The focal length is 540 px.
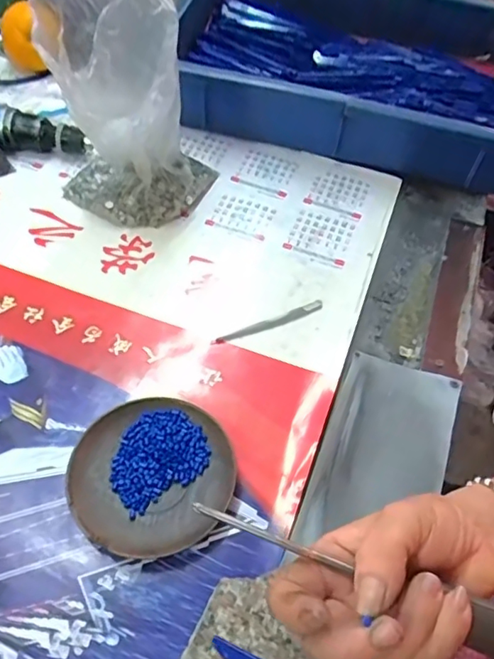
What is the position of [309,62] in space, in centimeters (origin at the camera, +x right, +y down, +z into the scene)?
(7.8, -33.2, 70.6)

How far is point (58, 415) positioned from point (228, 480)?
0.14m

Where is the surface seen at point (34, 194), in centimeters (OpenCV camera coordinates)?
(-21.2, -13.3, 55.6)

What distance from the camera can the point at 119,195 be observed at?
1.753ft

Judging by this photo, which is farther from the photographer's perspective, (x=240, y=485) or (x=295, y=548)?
(x=240, y=485)

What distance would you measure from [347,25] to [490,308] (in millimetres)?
749

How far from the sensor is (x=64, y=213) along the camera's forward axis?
0.54 m

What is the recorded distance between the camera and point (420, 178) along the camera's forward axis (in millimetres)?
606

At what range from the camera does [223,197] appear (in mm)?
575

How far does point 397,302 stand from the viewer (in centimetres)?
50.6

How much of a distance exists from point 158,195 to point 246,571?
0.36m

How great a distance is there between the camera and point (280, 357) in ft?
1.51

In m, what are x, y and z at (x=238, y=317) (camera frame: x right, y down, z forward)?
(-0.007, -0.010, 0.484)

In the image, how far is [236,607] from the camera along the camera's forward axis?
0.32 meters

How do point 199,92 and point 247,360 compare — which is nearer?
point 247,360

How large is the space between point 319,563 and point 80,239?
38.3cm

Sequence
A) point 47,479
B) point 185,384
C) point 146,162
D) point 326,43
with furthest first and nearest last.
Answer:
1. point 326,43
2. point 146,162
3. point 185,384
4. point 47,479

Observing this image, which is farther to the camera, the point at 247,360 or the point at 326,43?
the point at 326,43

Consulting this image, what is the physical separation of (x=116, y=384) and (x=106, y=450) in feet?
0.20

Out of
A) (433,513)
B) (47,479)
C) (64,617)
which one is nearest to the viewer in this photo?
(433,513)

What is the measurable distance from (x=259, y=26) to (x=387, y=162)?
0.28 m

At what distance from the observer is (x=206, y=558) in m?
0.36

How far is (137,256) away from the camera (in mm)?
518
